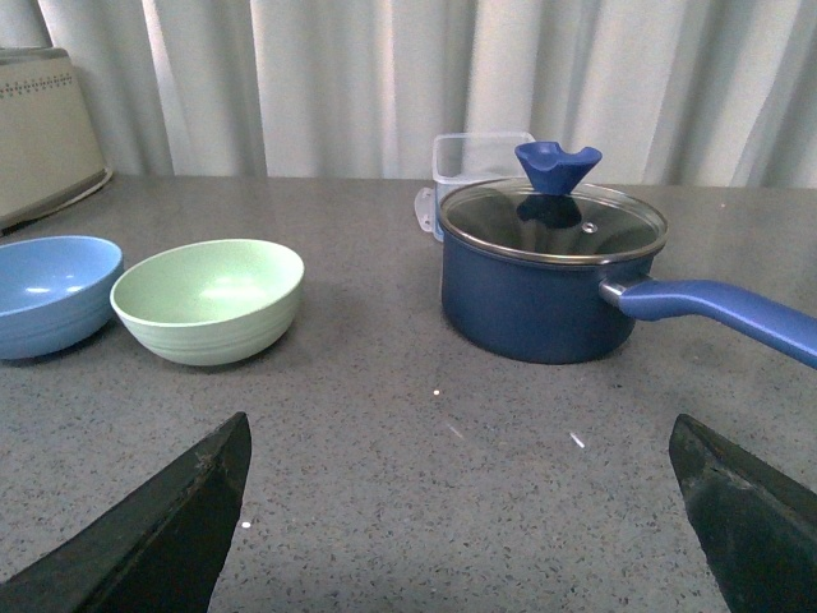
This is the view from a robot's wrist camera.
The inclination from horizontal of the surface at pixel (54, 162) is 89 degrees.
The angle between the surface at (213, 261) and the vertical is 13 degrees.
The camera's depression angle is 30 degrees.
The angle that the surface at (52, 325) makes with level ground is 75 degrees.
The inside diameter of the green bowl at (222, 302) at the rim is 128 millimeters.
